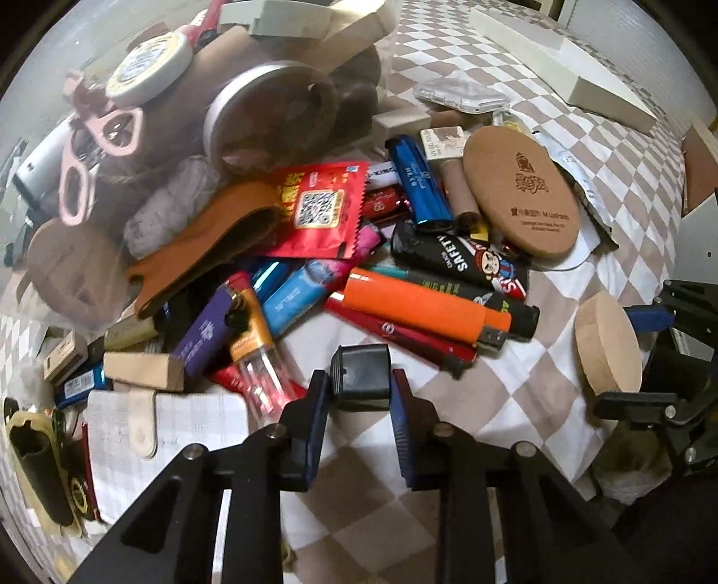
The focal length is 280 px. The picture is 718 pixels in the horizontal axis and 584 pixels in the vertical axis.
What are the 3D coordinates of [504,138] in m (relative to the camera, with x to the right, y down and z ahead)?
(0.096, -0.110, 0.135)

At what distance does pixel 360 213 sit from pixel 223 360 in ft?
0.334

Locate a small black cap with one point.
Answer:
[359, 376]

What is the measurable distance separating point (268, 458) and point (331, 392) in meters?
0.054

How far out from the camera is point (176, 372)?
0.365 ft

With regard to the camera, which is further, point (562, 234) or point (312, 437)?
point (562, 234)

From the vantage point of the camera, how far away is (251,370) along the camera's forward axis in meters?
0.118

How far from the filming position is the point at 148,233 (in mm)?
132

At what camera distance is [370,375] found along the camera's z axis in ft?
0.367

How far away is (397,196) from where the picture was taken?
0.488 ft

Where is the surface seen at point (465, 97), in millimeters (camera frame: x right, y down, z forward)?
(89, -171, 163)

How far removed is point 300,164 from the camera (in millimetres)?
165

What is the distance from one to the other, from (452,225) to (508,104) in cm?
17.2

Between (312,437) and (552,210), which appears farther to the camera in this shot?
(552,210)

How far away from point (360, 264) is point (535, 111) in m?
0.270

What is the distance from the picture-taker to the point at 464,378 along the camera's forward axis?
126 mm

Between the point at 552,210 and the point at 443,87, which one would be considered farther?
the point at 443,87

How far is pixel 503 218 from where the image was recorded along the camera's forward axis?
4.95 inches
